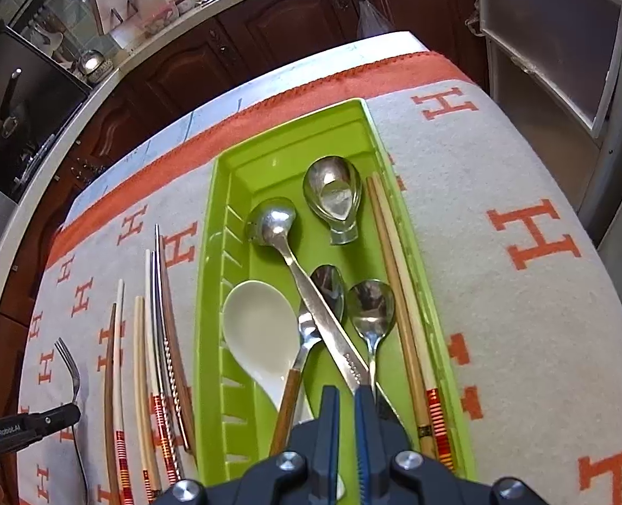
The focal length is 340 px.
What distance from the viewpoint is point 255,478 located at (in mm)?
65

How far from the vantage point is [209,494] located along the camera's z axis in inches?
2.51

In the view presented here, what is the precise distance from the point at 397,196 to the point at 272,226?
9.5cm

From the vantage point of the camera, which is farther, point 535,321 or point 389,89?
point 389,89

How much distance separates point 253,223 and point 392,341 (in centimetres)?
13.0

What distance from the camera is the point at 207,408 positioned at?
0.142m

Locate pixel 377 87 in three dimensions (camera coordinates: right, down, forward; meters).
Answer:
(0.061, -0.168, 0.300)

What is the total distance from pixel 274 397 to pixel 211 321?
0.053 meters

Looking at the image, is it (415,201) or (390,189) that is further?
(415,201)

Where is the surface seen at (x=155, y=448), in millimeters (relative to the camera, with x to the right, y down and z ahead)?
(-117, 133, 189)

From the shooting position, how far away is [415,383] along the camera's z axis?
0.141 metres

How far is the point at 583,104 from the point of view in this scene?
424 millimetres

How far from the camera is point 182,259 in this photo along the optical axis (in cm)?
27.3

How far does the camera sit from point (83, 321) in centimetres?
30.8

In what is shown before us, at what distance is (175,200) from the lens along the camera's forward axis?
33.1cm

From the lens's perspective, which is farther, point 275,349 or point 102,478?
point 102,478

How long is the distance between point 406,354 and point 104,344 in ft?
0.916

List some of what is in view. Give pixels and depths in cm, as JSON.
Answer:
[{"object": "lime-green slotted plastic tray", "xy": [289, 152], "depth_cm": 24.8}, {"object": "white ceramic soup spoon", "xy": [259, 326], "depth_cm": 17.3}]
